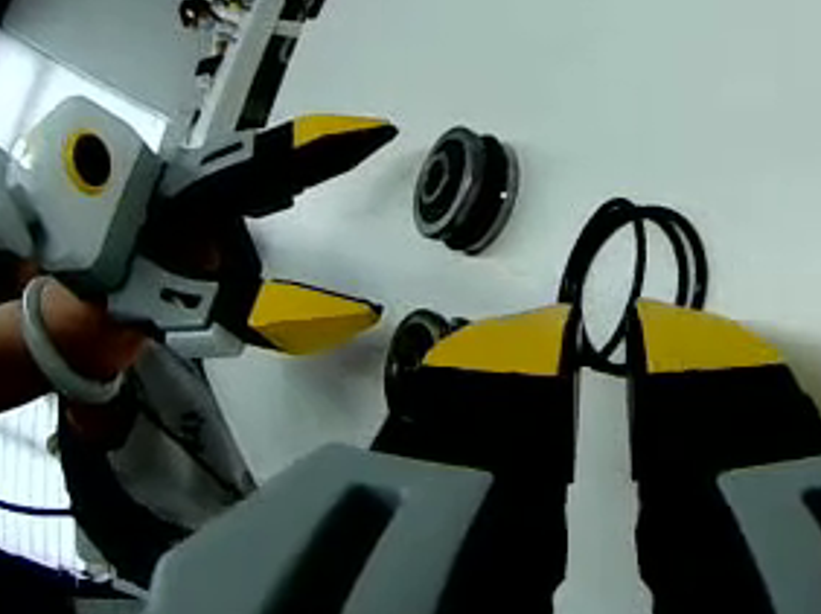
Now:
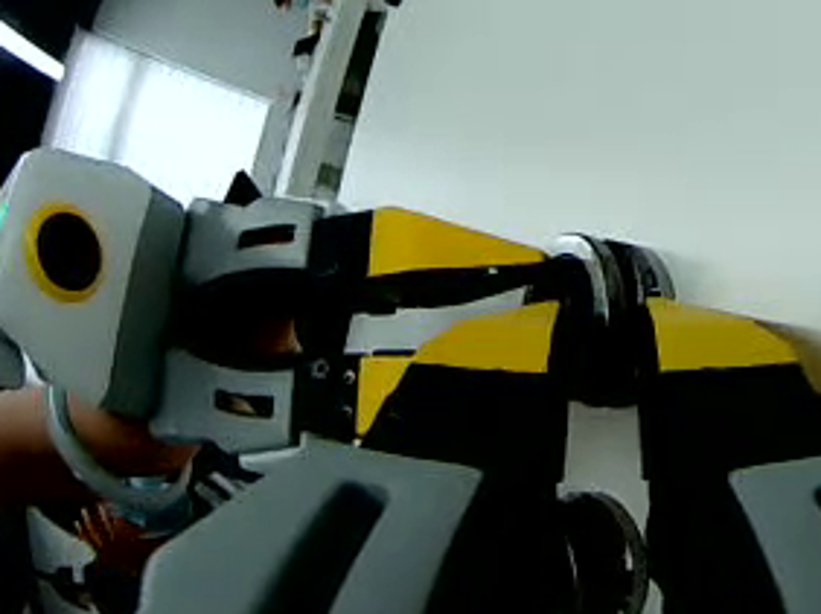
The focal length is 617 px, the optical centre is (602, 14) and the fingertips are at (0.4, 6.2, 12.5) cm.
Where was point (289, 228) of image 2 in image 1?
[239, 144]
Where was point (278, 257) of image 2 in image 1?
[233, 159]
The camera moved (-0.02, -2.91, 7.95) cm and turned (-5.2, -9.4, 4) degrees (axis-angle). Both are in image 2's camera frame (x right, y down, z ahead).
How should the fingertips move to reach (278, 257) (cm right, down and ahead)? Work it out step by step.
Match in image 1: (233, 159)
Lens distortion: too large to triangulate
Depth by eye ≈ 15.0 cm
Right of the camera ≈ -9.3 cm
Down from the camera ≈ 7.0 cm
From the fingertips = (right, down, depth) - fingertips = (-9.3, 7.0, 15.0) - (0.4, 6.2, 12.5) = (-9.7, 0.8, 2.5) cm
Between the fingers? no
